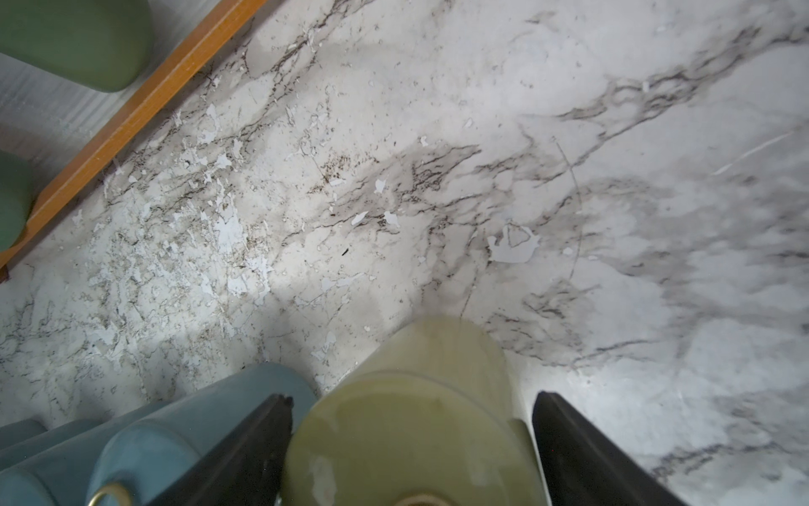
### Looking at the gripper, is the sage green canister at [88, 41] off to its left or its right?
Confirmed: left.

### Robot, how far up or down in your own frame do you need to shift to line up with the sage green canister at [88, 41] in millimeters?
Target offset 116 millimetres up.

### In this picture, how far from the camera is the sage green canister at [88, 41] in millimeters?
Somewhere near 161 millimetres.

